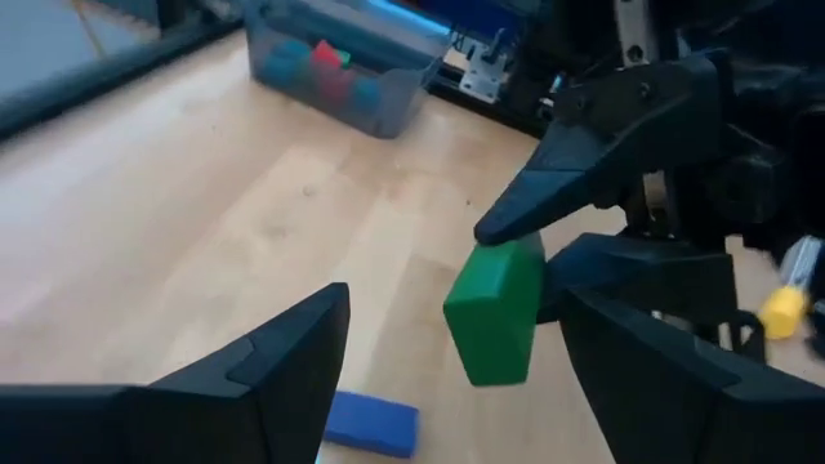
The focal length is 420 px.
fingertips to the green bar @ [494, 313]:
1.2 cm
